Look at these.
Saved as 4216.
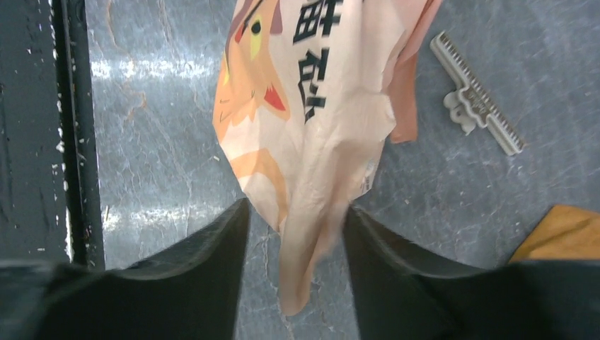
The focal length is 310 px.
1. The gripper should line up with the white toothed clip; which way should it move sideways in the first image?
right
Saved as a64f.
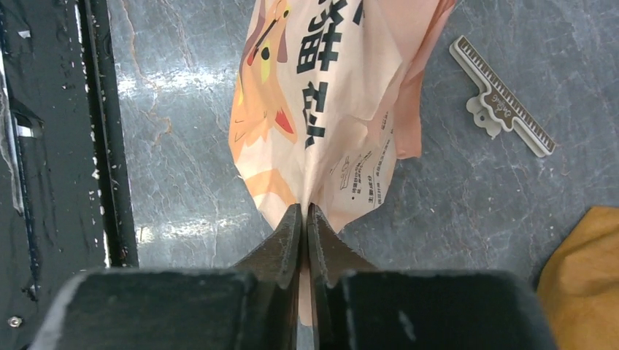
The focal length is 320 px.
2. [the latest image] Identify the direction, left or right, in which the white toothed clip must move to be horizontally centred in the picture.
left
